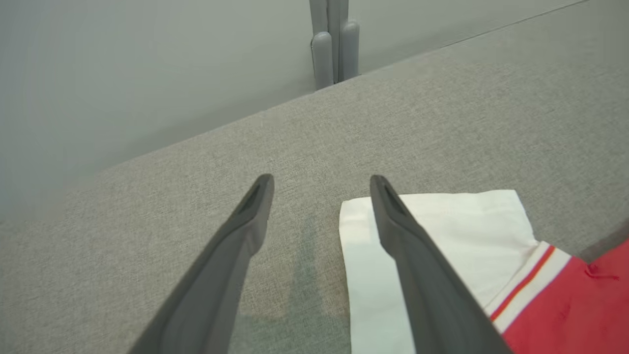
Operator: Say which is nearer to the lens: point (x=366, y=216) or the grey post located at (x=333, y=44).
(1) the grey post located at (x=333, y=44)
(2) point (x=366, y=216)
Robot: 2
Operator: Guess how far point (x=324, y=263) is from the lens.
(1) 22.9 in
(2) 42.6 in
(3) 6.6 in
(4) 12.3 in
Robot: 3
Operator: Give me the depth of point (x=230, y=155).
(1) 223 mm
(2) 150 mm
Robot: 1
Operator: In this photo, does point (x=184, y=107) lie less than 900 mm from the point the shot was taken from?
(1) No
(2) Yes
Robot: 2
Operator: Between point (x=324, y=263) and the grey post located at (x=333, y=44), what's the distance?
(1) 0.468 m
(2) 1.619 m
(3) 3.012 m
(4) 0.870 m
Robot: 1
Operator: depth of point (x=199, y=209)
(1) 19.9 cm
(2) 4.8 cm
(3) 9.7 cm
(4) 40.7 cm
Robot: 1
